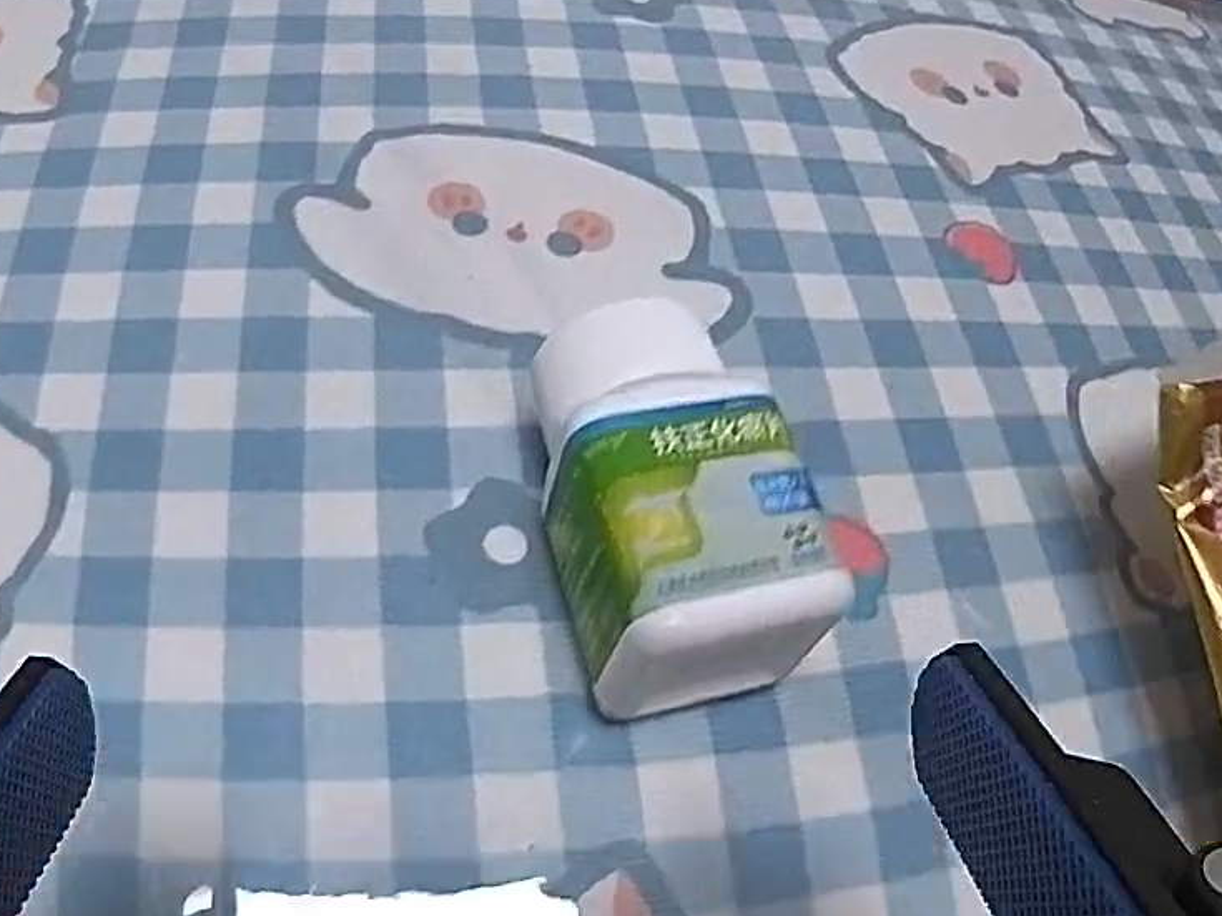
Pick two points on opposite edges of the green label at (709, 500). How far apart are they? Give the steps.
Physical size ≈ 4.6 cm
Edges: (556, 567), (799, 462)
Size in pixels = √((799 - 556)² + (567 - 462)²) = 265 px
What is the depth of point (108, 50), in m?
0.276
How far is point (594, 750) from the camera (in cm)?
17.8
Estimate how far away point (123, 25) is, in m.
0.283
